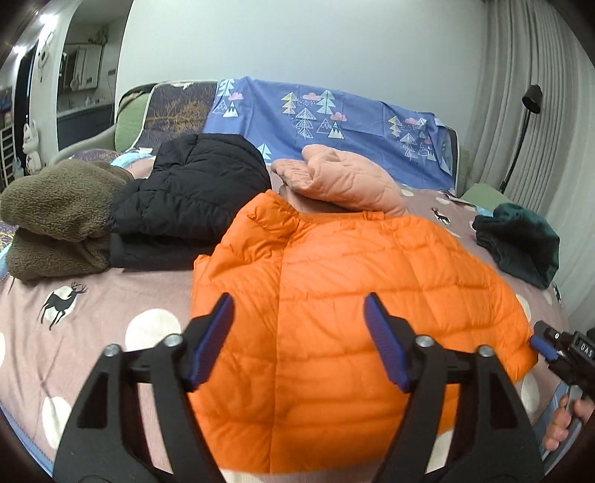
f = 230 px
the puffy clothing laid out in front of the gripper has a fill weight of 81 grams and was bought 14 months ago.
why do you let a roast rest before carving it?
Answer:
so it keeps more of its juices
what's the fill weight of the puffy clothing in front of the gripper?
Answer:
its fill weight is 81 grams.
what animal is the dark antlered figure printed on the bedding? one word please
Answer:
deer
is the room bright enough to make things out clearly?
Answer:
yes, the room is well lit and things are easy to see.
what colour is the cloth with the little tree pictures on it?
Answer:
the cloth with the trees is blue.
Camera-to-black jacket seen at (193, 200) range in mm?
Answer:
256
